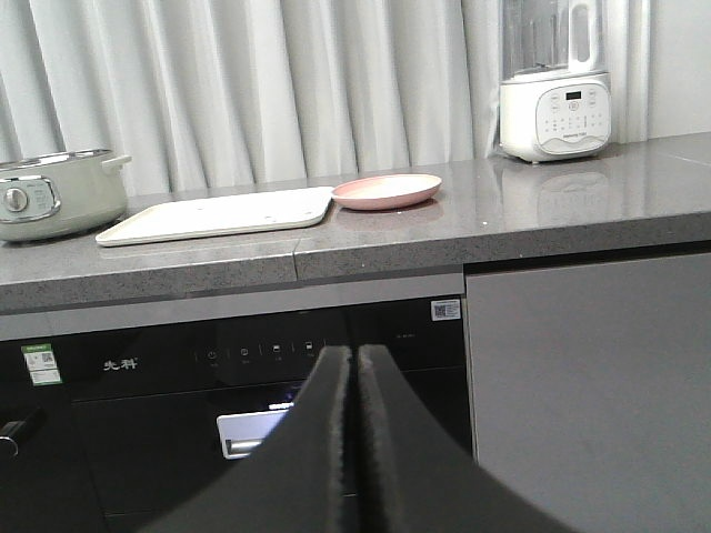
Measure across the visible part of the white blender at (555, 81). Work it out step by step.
Actual size: about 21.5 cm
Opposite edges: (501, 81), (609, 81)
Apparent size = 609 - 501 = 108 px
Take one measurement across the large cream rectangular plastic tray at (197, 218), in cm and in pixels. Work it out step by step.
Actual size: about 38.5 cm
Opposite edges: (112, 227), (328, 205)
Apparent size = sqrt((328 - 112)^2 + (227 - 205)^2) = 217 px
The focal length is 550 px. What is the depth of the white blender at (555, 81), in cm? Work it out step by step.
Depth = focal length * actual size / apparent size = 550 * 21.5 / 108 = 109.5 cm
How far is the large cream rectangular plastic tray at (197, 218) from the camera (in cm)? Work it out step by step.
Depth = focal length * actual size / apparent size = 550 * 38.5 / 217 = 97.6 cm
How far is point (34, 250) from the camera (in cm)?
93.2
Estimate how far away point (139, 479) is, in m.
0.879
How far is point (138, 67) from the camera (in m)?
1.315
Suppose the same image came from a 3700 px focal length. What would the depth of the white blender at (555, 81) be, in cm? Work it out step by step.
Depth = focal length * actual size / apparent size = 3700 * 21.5 / 108 = 736.6 cm
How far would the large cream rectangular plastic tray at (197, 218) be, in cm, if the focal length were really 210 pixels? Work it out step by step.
Depth = focal length * actual size / apparent size = 210 * 38.5 / 217 = 37.3 cm
